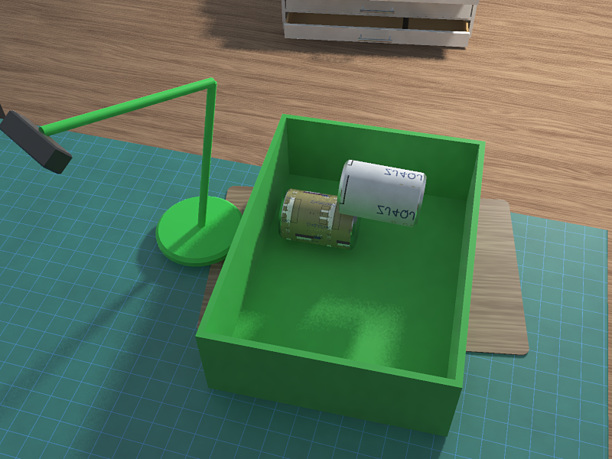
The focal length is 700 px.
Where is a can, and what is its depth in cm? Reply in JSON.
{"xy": [316, 220], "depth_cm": 98.0}
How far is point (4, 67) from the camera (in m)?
2.805
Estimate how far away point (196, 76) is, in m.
2.746
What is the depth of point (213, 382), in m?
0.870
